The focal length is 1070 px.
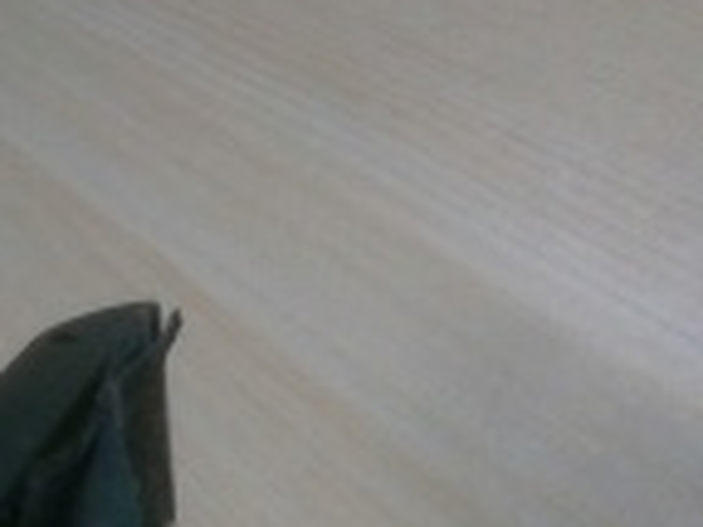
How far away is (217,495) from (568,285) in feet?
0.196

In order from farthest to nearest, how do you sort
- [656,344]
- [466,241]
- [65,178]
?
1. [65,178]
2. [466,241]
3. [656,344]

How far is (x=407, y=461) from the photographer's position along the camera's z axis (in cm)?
14.6

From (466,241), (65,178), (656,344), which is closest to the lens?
(656,344)

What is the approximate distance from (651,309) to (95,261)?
0.100m

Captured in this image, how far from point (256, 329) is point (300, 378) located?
0.013m

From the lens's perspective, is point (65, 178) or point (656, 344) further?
point (65, 178)

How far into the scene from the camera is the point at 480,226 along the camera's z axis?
0.159 meters

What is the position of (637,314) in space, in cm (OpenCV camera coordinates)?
(3.9, 0.7, 14.1)

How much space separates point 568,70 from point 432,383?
0.179 feet

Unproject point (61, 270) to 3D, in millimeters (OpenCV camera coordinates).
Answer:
(-52, 1, 194)

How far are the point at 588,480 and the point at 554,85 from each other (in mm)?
64

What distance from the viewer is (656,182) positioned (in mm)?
149

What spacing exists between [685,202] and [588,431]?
36 mm

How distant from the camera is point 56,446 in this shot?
0.076 m

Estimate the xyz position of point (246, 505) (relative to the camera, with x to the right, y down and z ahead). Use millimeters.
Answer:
(-15, 35, 154)

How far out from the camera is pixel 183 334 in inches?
6.87

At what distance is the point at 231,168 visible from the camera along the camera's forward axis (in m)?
0.188

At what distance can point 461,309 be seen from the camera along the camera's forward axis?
0.154 meters

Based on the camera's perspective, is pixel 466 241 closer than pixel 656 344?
No

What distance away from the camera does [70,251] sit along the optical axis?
19.5cm

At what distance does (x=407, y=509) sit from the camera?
14.2cm
